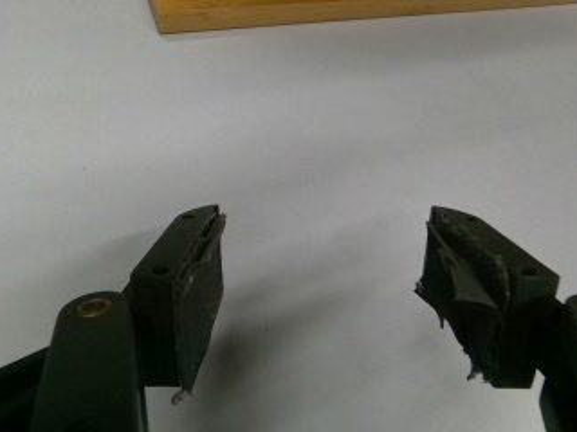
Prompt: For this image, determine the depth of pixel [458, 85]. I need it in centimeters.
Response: 19.4 centimeters

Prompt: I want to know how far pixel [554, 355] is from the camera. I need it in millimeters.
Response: 67 millimeters

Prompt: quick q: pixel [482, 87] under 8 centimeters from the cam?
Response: nope

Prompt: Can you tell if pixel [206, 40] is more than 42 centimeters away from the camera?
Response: nope

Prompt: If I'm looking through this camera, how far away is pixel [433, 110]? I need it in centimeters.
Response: 18.2 centimeters

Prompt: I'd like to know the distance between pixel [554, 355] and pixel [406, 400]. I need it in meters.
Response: 0.068 meters

